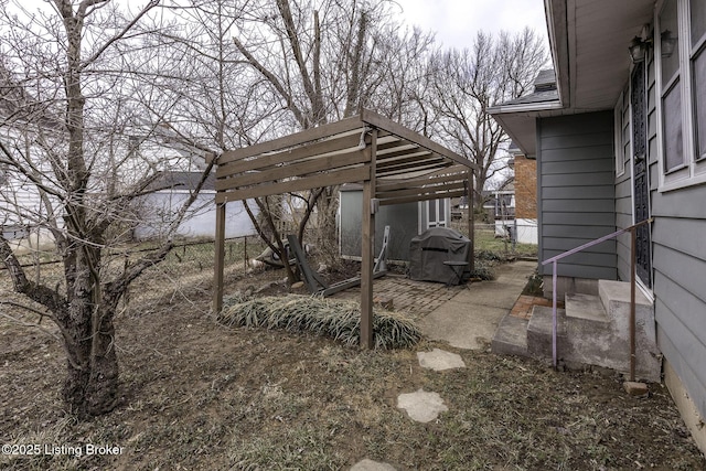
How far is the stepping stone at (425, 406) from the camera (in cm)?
227.5
